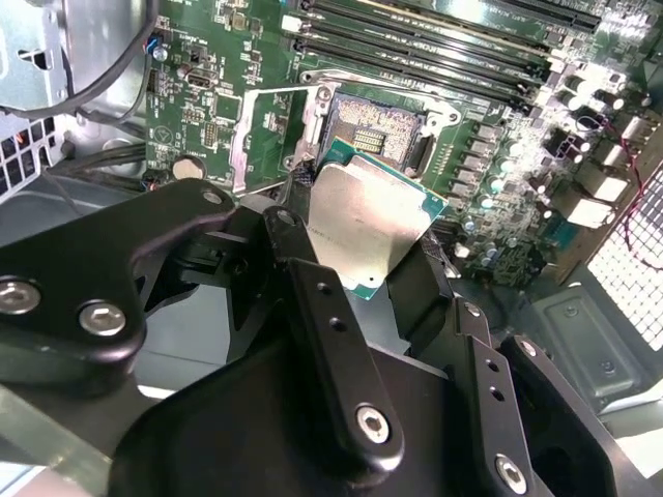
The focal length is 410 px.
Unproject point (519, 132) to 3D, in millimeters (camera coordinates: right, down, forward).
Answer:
(122, -74, 262)

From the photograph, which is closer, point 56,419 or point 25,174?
point 56,419

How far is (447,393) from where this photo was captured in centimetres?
8.7

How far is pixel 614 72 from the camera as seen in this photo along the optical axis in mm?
241

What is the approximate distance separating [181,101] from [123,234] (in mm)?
203

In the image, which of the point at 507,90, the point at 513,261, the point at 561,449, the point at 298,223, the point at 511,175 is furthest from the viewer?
the point at 513,261

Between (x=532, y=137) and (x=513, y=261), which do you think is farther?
(x=513, y=261)

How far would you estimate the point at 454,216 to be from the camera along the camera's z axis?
0.300 metres

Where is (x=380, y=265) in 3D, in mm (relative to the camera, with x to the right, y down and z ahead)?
(18, 7, 150)

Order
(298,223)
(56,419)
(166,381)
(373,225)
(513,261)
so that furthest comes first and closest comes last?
(513,261) → (166,381) → (373,225) → (298,223) → (56,419)

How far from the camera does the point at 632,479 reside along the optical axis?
0.276 feet

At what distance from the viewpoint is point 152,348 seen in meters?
0.202

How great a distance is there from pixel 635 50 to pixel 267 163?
230 mm

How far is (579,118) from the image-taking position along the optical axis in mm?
242

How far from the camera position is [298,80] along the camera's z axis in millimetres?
248

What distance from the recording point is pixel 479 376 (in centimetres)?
8.7

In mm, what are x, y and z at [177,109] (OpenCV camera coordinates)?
(-97, -87, 259)

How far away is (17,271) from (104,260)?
0.51 inches

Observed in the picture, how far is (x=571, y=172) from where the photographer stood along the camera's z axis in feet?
0.908

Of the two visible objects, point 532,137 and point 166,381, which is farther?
point 532,137

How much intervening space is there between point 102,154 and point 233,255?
0.229m

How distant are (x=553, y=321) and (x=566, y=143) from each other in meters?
0.115

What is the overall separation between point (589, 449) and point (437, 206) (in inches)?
3.24
